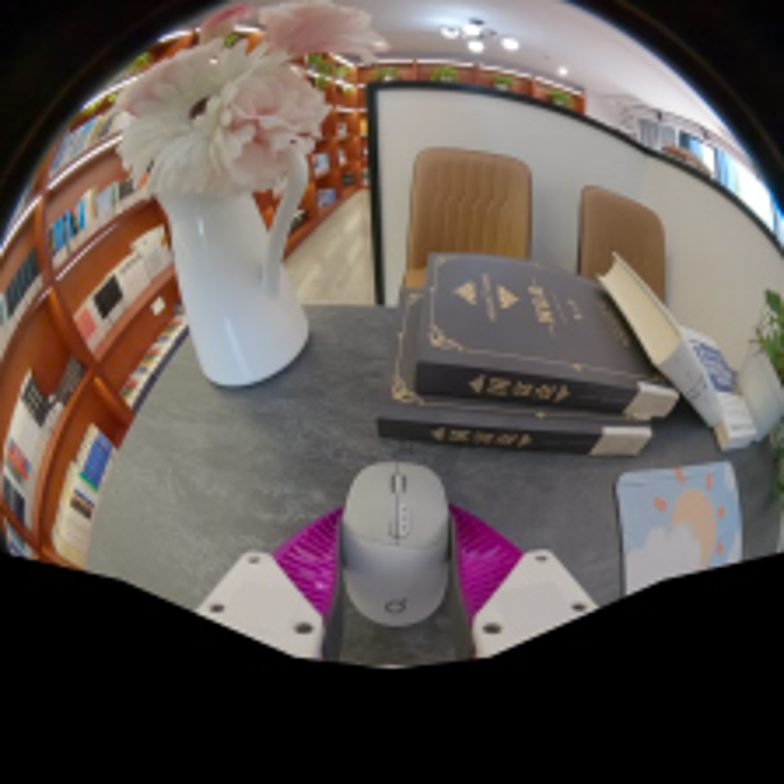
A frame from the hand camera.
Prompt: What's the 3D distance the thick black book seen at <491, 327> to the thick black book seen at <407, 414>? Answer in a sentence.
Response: A straight line from the thick black book seen at <491, 327> to the thick black book seen at <407, 414> would be 0.088 metres long.

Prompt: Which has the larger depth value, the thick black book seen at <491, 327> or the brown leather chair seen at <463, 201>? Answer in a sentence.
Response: Comparing the brown leather chair seen at <463, 201> and the thick black book seen at <491, 327>, the more distant object is the brown leather chair.

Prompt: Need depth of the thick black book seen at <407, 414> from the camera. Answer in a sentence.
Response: Seen from the camera, the thick black book seen at <407, 414> lies at a depth of 0.208 metres.

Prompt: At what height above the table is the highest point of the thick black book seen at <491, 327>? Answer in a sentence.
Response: Measured up from the table, the highest point of the thick black book seen at <491, 327> is at 0.071 metres.

